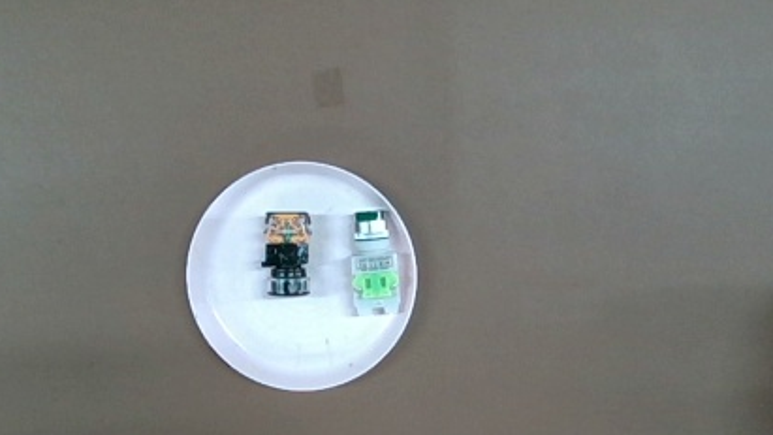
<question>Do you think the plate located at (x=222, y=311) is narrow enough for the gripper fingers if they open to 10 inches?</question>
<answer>Yes</answer>
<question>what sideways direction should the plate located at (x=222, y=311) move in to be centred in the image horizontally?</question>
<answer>Right</answer>
